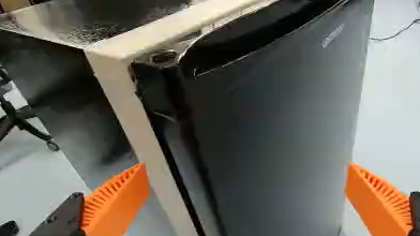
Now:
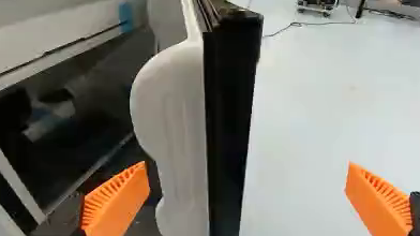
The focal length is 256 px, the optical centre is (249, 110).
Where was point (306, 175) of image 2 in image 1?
out of view
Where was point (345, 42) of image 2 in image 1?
out of view
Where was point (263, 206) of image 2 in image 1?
out of view
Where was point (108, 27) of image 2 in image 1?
hidden
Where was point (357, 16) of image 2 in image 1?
out of view
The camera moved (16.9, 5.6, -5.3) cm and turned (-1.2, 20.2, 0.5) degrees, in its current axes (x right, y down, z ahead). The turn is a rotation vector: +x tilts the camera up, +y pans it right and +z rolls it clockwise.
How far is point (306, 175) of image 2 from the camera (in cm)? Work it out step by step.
In image 1: out of view, so can't triangulate
Depth ≈ 111.6 cm
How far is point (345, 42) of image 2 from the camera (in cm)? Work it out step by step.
In image 1: out of view, so can't triangulate
Depth ≈ 256.7 cm
